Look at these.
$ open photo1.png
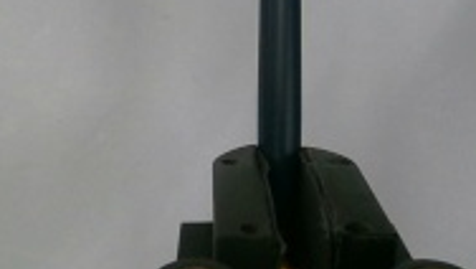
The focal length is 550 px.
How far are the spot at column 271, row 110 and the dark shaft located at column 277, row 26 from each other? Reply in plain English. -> The dark shaft located at column 277, row 26 lies at a distance from the spot at column 271, row 110 of about 1.3 cm.
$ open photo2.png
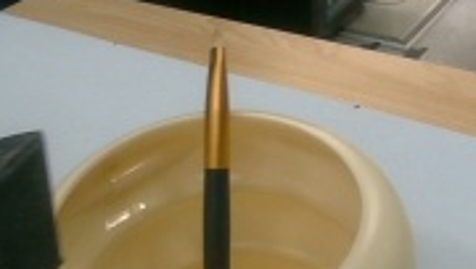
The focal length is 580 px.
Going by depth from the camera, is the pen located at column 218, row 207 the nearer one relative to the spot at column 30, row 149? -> nope
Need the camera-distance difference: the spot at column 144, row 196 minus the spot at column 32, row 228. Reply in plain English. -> Subtracting the depth of the spot at column 32, row 228 from that of the spot at column 144, row 196 gives 9.9 cm.
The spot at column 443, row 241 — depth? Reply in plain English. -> Judging by eye, the spot at column 443, row 241 is 25.5 cm from the camera.
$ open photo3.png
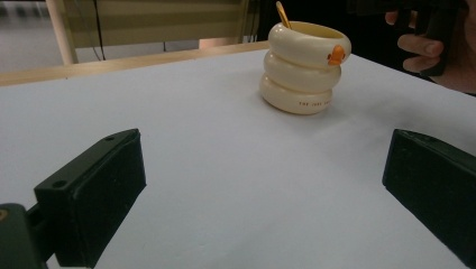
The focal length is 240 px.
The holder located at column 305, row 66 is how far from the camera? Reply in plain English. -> The depth of the holder located at column 305, row 66 is 28.6 cm.
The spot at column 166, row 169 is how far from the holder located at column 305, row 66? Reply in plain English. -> The actual distance between the holder located at column 305, row 66 and the spot at column 166, row 169 is close to 19.3 cm.
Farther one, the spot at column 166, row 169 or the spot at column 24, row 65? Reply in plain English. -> Of the two, the spot at column 166, row 169 and the spot at column 24, row 65, the farther is the spot at column 24, row 65.
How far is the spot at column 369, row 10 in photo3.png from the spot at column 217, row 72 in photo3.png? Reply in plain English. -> Measured in 3D, the distance from the spot at column 369, row 10 in photo3.png to the spot at column 217, row 72 in photo3.png is 23.1 cm.
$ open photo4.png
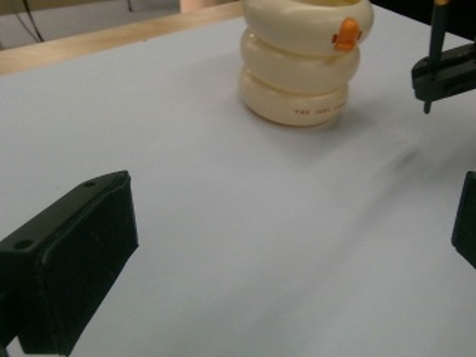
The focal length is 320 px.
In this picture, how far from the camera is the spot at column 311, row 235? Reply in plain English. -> From the viewpoint of this photo, the spot at column 311, row 235 is 20.6 cm away.
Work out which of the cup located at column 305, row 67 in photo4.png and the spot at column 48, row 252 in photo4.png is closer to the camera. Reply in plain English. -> Of the spot at column 48, row 252 in photo4.png and the cup located at column 305, row 67 in photo4.png, the one nearer the lens is the spot at column 48, row 252 in photo4.png.
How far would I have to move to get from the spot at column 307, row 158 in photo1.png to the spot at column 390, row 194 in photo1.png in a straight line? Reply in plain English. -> The Euclidean distance from the spot at column 307, row 158 in photo1.png to the spot at column 390, row 194 in photo1.png measures 7.2 cm.
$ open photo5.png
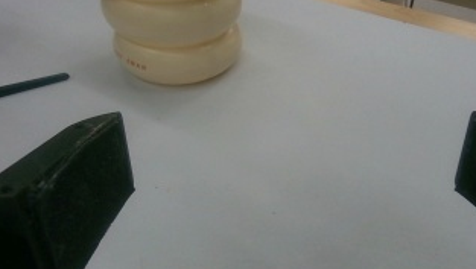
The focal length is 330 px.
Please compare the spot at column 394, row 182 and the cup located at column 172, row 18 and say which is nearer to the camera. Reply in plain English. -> For the spot at column 394, row 182 versus the cup located at column 172, row 18, closer to the camera is the spot at column 394, row 182.
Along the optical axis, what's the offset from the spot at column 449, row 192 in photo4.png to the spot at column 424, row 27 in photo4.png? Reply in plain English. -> The depth of the spot at column 424, row 27 in photo4.png exceeds that of the spot at column 449, row 192 in photo4.png by 23.6 cm.
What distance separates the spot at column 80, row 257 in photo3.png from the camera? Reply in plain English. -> From the lens, the spot at column 80, row 257 in photo3.png is about 6.0 cm away.
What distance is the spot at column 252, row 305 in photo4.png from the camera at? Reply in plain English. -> Relative to the camera, the spot at column 252, row 305 in photo4.png sits at a depth of 17.3 cm.
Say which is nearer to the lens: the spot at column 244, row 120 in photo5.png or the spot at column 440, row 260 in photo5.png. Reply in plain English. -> Of the spot at column 244, row 120 in photo5.png and the spot at column 440, row 260 in photo5.png, the lower depth value goes to the spot at column 440, row 260 in photo5.png.
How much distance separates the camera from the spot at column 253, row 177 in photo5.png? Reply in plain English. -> Along the camera's viewing axis, the spot at column 253, row 177 in photo5.png is 19.6 cm out.
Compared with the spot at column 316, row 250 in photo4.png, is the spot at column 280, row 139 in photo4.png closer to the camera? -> nope
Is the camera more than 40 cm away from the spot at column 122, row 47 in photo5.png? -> nope
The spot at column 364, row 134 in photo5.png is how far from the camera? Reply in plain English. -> Judging by eye, the spot at column 364, row 134 in photo5.png is 21.8 cm from the camera.
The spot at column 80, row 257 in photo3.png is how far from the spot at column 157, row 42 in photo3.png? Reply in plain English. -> distance from the spot at column 157, row 42 in photo3.png to the spot at column 80, row 257 in photo3.png is roughly 175.0 cm
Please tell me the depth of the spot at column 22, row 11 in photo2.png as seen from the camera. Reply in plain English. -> The distance from the camera to the spot at column 22, row 11 in photo2.png is 57.6 cm.
